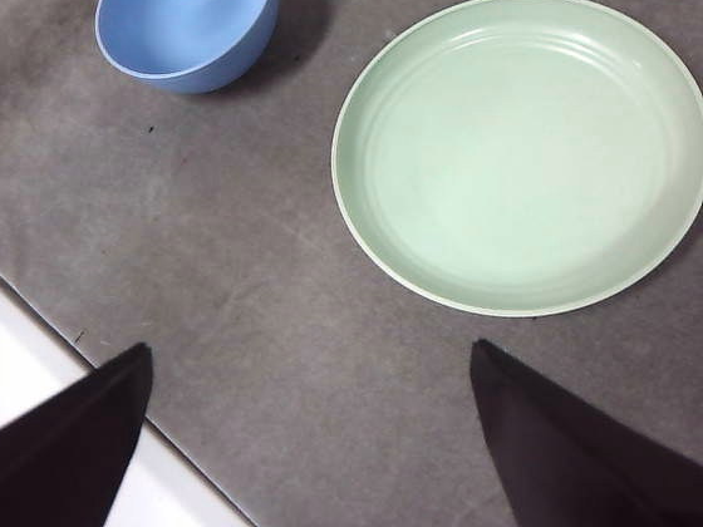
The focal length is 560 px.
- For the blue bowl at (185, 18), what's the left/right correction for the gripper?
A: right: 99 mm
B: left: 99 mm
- B
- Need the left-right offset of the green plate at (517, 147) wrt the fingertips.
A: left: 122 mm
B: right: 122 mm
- B
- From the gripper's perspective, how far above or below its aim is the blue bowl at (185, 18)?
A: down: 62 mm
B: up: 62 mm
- B
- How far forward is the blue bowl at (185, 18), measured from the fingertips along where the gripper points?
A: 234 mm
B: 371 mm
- B
